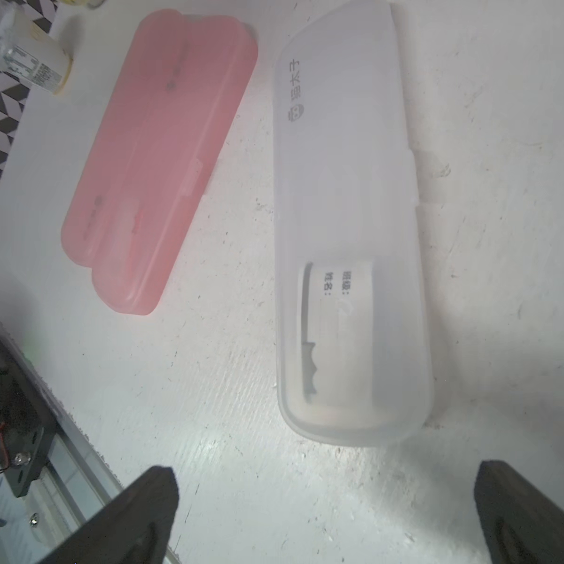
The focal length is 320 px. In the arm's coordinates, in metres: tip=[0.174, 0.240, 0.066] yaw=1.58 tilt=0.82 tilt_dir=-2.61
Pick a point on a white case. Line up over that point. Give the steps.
White case: pixel (355, 379)
Spot straight below the gripper: (360, 440)
Error right in the image ≈ -0.002 m
Error up in the image ≈ 0.024 m
Image right, in the arm's axes = (cos(yaw), sin(yaw)) = (cos(1.58), sin(1.58)) = (-0.009, 1.000)
Image up, in the arm's axes = (-sin(yaw), cos(yaw)) = (-1.000, -0.009)
Move = error right × image right + error up × image up = -0.002 × (-0.009, 1.000) + 0.024 × (-1.000, -0.009) = (-0.024, -0.002) m
Target = tip + move = (0.174, 0.240) + (-0.024, -0.002) = (0.150, 0.238) m
Length of the move = √((-0.024)² + (-0.002)²) = 0.024 m
Lined up already (within 0.02 m)? 0.024 ≥ 0.02, so no
